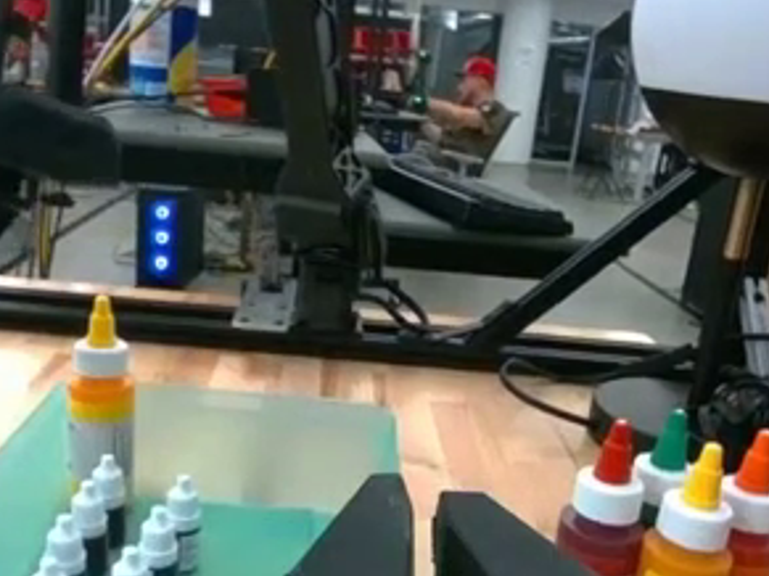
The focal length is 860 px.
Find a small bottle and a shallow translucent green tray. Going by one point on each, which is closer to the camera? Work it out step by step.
Small bottle: pixel (683, 556), depth ≈ 35.7 cm
Shallow translucent green tray: pixel (278, 453), depth ≈ 59.0 cm
Compare the depths: 35.7 < 59.0
Closer: small bottle
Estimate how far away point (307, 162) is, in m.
0.720
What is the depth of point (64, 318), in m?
0.924
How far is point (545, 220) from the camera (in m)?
1.792
